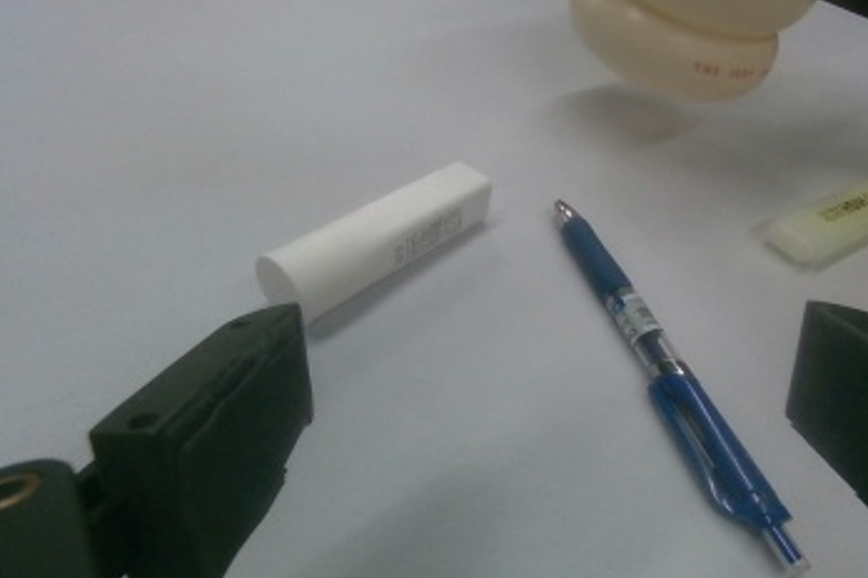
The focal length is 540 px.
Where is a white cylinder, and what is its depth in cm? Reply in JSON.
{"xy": [375, 237], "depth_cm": 17.7}
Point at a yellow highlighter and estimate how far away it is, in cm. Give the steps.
Position in the image: (856, 215)
Edge pixels: (844, 192), (865, 242)
Span in pixels = √((865 - 844)² + (242 - 192)²) = 54 px
Actual span ≈ 2.5 cm
Depth = focal length × actual span / span in pixels = 540 × 2.5 / 54 = 25.0 cm
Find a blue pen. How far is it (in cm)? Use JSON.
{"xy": [664, 367], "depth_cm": 17.0}
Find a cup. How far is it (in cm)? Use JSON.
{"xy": [684, 41], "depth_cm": 22.0}
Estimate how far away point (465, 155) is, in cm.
25.3
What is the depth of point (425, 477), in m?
0.143
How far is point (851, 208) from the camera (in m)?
0.242
